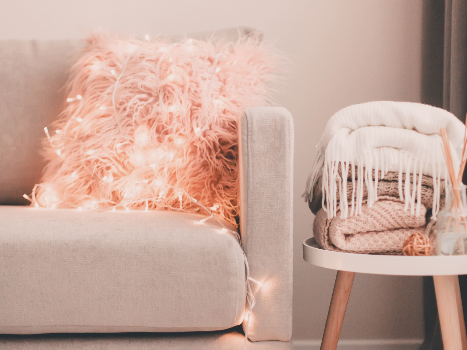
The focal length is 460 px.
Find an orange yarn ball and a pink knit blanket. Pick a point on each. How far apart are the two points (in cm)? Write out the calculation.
Orange yarn ball: pixel (417, 245), depth: about 83.2 cm
Pink knit blanket: pixel (369, 228), depth: about 89.1 cm
Gap across the image: about 7.4 cm
Depth gap = 89.1 - 83.2 = 5.9 cm
Distance = sqrt(gap across the image^2 + depth gap^2) = sqrt(7.4^2 + 5.9^2) = 9.5 cm
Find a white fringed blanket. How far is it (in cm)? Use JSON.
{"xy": [382, 154], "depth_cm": 87.9}
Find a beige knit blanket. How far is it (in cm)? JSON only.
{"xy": [383, 189], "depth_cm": 89.3}
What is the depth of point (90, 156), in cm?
114.3
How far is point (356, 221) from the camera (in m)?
0.888
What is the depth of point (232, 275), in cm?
86.8
